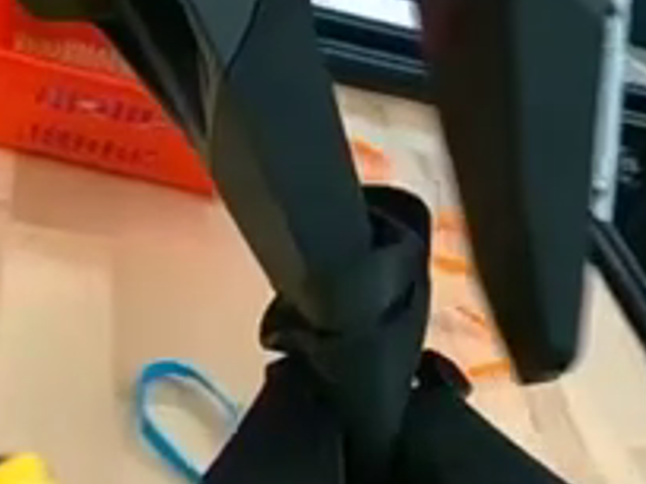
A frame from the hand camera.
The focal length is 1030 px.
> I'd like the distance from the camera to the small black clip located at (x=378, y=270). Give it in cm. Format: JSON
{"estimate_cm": 10.0}
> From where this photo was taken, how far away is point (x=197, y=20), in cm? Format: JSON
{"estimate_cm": 10.6}
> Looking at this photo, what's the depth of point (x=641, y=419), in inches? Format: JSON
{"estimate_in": 21.5}
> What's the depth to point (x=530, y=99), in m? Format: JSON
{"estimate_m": 0.118}
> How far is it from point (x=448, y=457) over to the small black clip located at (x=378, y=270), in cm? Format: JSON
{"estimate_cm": 2.3}
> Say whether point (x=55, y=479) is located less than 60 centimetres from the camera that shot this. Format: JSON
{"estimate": true}
